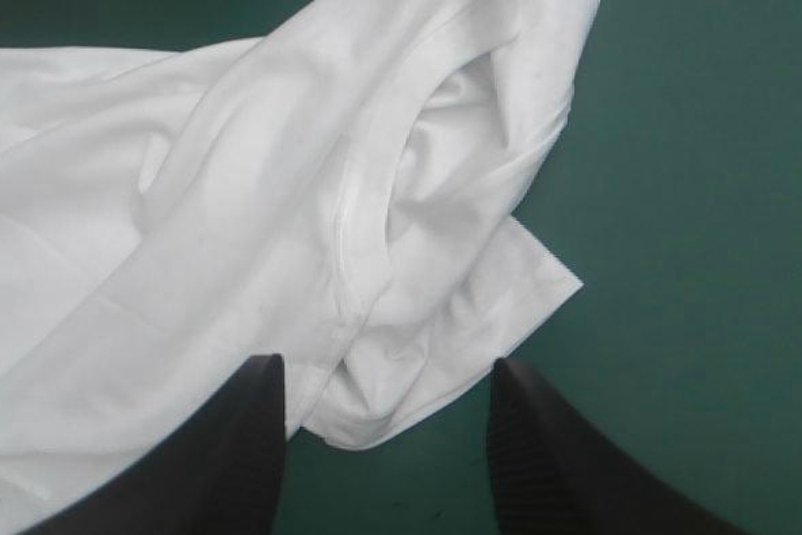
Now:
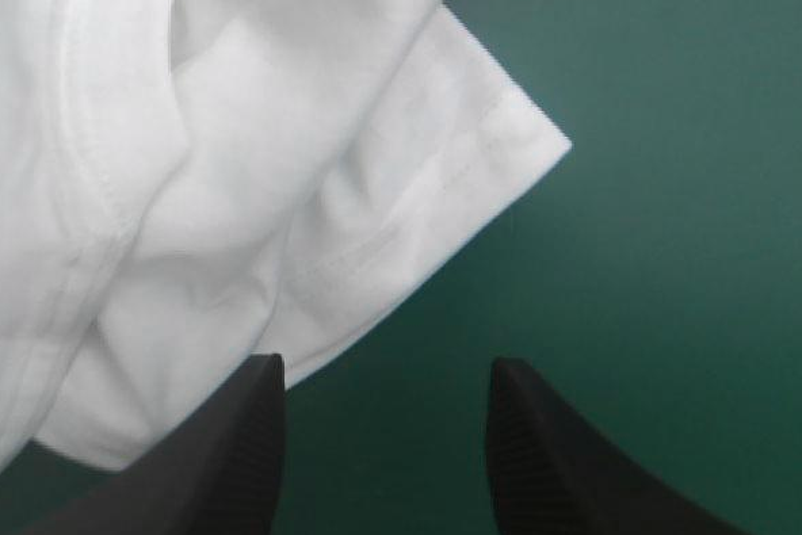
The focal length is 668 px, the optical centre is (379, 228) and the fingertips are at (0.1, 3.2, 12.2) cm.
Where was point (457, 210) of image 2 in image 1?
[523, 316]
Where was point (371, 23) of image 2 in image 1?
[479, 220]
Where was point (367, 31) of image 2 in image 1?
[477, 224]
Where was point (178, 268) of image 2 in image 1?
[382, 336]
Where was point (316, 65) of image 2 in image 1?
[450, 242]
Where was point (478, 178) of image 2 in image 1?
[534, 299]
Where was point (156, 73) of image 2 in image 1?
[380, 246]
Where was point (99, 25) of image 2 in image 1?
[354, 226]
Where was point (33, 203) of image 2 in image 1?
[326, 299]
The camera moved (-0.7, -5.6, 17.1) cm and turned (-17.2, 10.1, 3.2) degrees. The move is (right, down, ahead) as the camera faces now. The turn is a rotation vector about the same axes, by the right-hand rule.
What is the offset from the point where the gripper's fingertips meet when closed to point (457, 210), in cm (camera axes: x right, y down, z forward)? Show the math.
Match in image 1: (523, 316)
Lens distortion: small
Without the rotation = (523, 316) rotated by (17.2, -10.1, -3.2) degrees = (402, 109)
Disparity in y = 109 - 210 = -101 px
Pixels from centre = 109 - 228 = -119 px
Depth = (focal length · move down - pixels from centre · move ahead) / disparity = (668 · (-5.6) - (-119) · 17.1) / (-101) = (-3740.8 - (-2034.9)) / (-101) = -1705.9 / (-101) = 16.9 cm
Right of the camera = (x - centre x) · depth / focal length = (457 - 379) · 16.9 / 668 = 2.0 cm
Down from the camera = (y - centre y) · depth / focal length = (210 - 228) · 16.9 / 668 = -0.5 cm
From the fingertips = (right, down, depth) - fingertips = (2.0, -0.5, 16.9) - (0.1, 3.2, 12.2) = (1.9, -3.7, 4.7) cm
Between the fingers? no
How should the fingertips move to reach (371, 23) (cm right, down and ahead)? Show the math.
Match in image 1: (479, 220)
Lens distortion: small, but the shift is too small to rely on once the turn is undone
Estimated depth ≈ 14.4 cm
Right of the camera = (x - centre x) · depth / focal length = (371 - 379) · 14.4 / 668 = -0.2 cm
Down from the camera = (y - centre y) · depth / focal length = (23 - 228) · 14.4 / 668 = -4.4 cm
From the fingertips = (right, down, depth) - fingertips = (-0.2, -4.4, 14.4) - (0.1, 3.2, 12.2) = (-0.3, -7.6, 2.2) cm
Between the fingers? no
